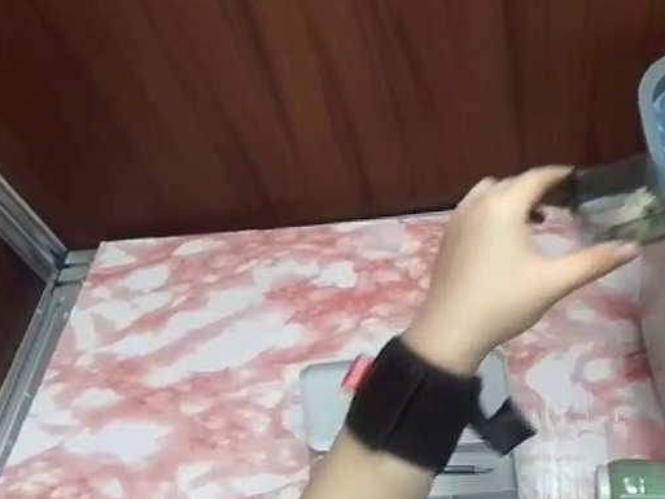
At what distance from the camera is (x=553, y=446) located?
63.3 cm

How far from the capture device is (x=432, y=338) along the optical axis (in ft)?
1.16

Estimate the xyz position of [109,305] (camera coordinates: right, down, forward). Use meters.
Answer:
(-0.265, 0.067, 0.903)

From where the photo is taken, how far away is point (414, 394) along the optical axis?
338mm

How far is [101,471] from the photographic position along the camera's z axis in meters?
0.75

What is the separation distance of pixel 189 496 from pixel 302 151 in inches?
15.60

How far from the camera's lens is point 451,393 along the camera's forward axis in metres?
0.35

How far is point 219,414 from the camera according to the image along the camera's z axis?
0.76m

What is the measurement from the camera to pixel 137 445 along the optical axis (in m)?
0.76

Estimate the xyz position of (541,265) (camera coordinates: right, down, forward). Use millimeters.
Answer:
(111, 9, 350)

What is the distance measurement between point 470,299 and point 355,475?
10.5 cm

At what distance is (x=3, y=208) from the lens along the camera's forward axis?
3.043ft

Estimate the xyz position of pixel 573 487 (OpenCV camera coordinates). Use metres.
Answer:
(0.221, 0.220, 0.602)

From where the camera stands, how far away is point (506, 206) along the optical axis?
1.187ft
